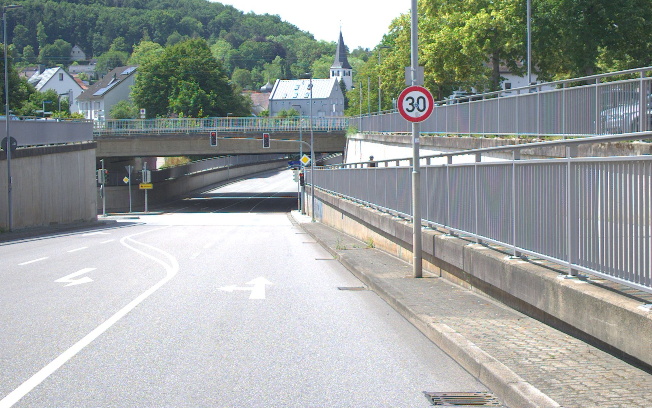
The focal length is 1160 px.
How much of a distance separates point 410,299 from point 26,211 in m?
32.5

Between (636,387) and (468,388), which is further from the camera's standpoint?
(468,388)

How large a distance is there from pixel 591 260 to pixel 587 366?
1.63 meters

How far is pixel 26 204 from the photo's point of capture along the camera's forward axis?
149 ft

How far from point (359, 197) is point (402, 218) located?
1702 centimetres

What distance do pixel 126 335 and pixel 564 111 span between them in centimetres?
1586

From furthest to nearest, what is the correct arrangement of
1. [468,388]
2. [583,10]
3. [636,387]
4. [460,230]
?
1. [583,10]
2. [460,230]
3. [468,388]
4. [636,387]

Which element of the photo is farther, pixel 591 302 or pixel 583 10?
pixel 583 10

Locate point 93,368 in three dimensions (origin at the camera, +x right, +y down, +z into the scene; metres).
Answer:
(-1.99, 1.44, 10.06)

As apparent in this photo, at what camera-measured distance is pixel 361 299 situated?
16.9m

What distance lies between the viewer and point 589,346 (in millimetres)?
10134

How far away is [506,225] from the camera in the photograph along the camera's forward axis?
14.5 metres

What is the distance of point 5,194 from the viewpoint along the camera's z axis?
4195 centimetres

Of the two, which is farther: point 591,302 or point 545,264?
point 545,264

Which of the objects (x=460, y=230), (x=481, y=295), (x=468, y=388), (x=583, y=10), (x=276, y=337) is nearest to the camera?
(x=468, y=388)

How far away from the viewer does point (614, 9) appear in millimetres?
30872

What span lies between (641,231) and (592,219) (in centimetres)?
142

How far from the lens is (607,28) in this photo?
104ft

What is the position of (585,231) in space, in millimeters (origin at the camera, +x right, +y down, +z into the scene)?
(2421, 288, 10775)

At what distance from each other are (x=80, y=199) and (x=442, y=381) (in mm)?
50049

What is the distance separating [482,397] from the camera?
8.72 m

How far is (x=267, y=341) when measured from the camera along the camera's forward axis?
12.0 metres

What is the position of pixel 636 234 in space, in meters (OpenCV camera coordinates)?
(2.48, 0.27, 9.24)
